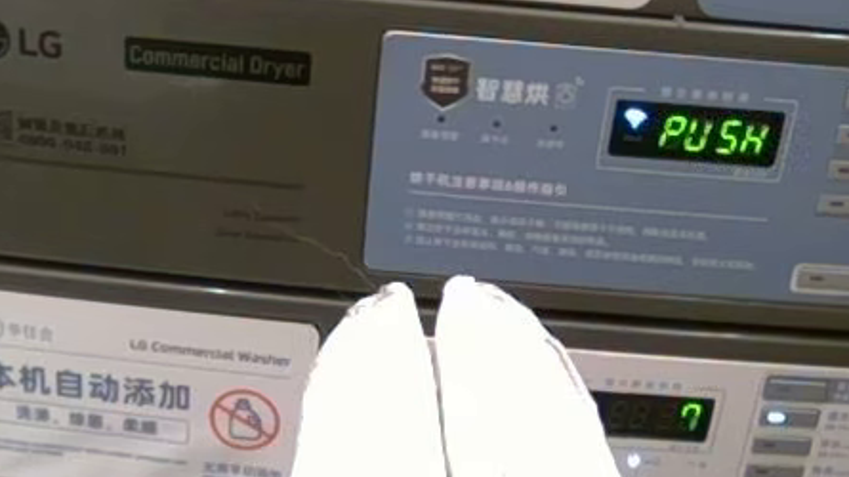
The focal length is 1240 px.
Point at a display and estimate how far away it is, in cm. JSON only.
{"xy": [657, 128], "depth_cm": 50.0}
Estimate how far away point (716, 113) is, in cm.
49.6
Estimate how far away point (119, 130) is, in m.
0.517
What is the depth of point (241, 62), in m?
0.498
